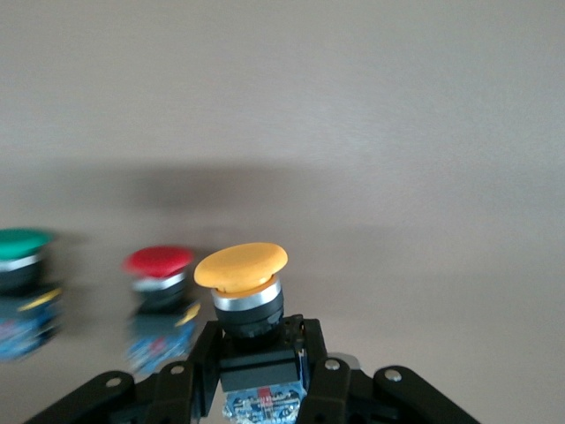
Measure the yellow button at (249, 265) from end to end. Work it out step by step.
Actual span: about 4.1 cm
Edges: (195, 279), (287, 256)
Span in the image = sqrt((287 - 195)^2 + (279 - 256)^2) = 95 px
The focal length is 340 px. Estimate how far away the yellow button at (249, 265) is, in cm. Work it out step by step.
Depth = focal length * actual span / span in the image = 340 * 4.1 / 95 = 14.7 cm
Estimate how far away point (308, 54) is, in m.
0.222
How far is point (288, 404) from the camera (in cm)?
15.0
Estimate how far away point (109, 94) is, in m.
0.222
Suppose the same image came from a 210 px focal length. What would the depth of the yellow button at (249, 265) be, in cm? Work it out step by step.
Depth = focal length * actual span / span in the image = 210 * 4.1 / 95 = 9.1 cm
